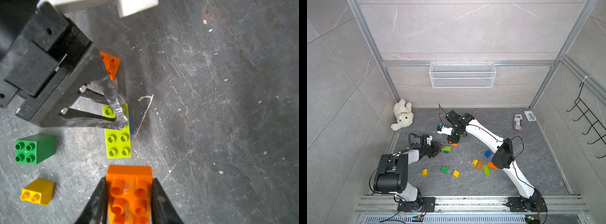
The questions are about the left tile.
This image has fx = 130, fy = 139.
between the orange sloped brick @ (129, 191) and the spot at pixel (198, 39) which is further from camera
spot at pixel (198, 39)

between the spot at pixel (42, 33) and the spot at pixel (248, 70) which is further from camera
spot at pixel (248, 70)

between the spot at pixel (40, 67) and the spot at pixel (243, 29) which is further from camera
spot at pixel (243, 29)

